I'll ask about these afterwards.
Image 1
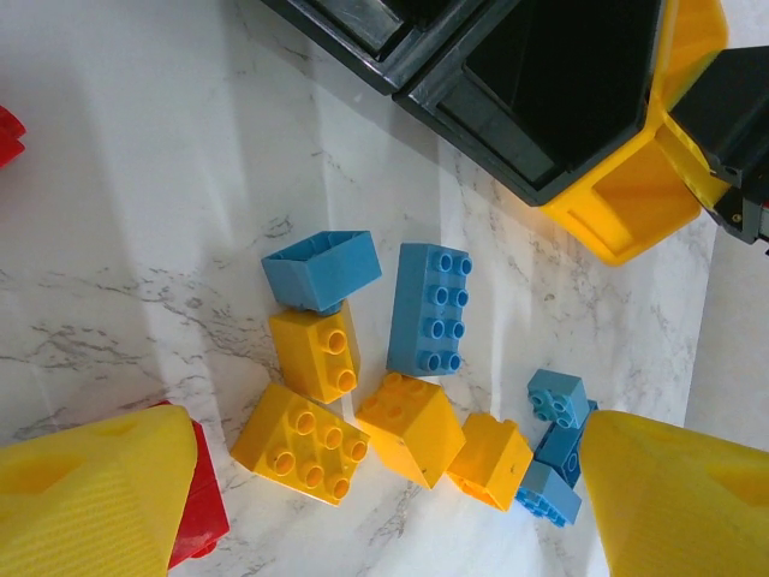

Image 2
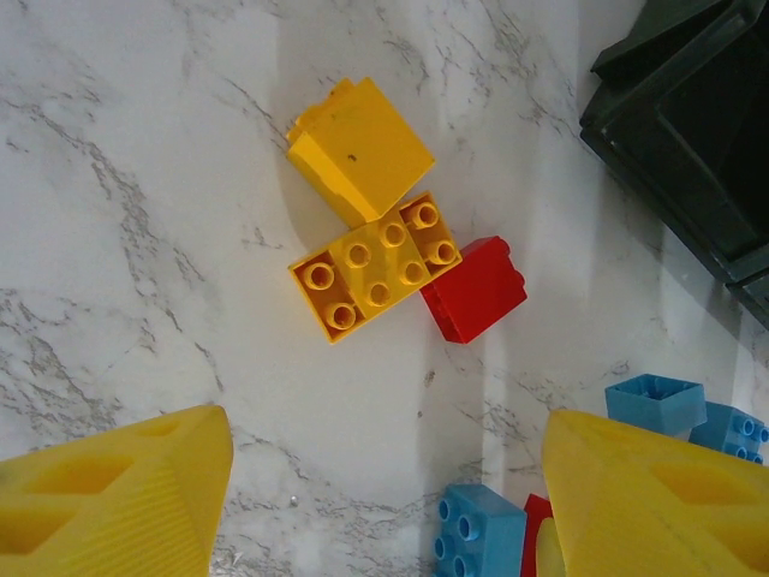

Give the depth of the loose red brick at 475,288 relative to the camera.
7.7 inches

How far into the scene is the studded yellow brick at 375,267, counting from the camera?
6.8 inches

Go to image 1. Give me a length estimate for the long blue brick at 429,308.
2.5 inches

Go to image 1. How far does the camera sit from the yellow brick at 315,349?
6.7 inches

